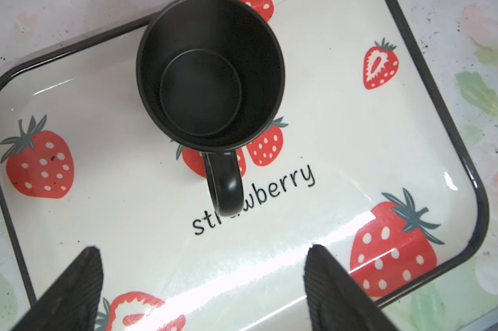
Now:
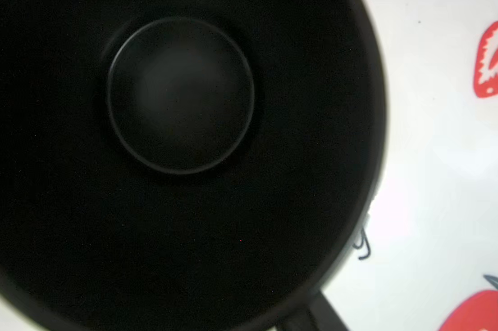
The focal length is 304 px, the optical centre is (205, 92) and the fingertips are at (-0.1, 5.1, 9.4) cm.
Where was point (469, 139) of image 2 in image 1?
[365, 113]
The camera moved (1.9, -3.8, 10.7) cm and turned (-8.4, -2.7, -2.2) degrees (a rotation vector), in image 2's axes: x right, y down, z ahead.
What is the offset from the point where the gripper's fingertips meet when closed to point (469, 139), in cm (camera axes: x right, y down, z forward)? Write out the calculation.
In image 1: (365, 113)
Lens distortion: small
Without the rotation = (365, 113) rotated by (8.4, 2.7, 2.2) degrees = (384, 75)
Parallax in x = 384 - 469 = -85 px
Pixels from centre = 384 - 205 = 179 px
Depth = (focal length · move right - pixels from centre · move ahead) / parallax = (304 · 1.9 - 179 · 10.7) / (-85) = (577.6 - 1915.3) / (-85) = -1337.7 / (-85) = 15.7 cm
Right of the camera ≈ 13.7 cm
Down from the camera ≈ 2.3 cm
Offset = (right, down, depth) - fingertips = (13.7, 2.3, 15.7) - (-0.1, 5.1, 9.4) = (13.8, -2.8, 6.3) cm
Between the fingers? no
